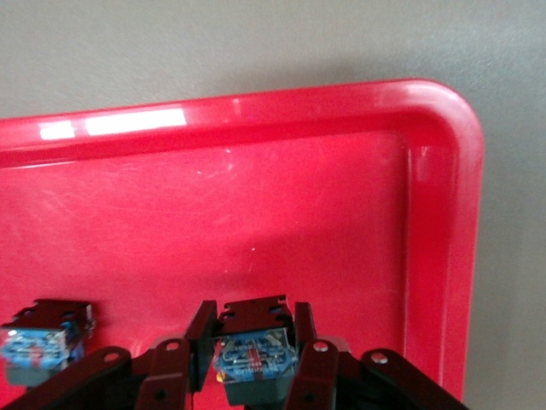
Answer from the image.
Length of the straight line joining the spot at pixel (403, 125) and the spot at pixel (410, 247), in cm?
7.2 centimeters
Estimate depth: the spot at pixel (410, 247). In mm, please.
196 millimeters
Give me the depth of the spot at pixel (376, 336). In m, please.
0.216 meters
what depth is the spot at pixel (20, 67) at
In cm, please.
16.5 centimeters
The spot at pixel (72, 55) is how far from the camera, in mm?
164 millimeters
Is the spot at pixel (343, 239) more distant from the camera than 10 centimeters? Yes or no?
yes
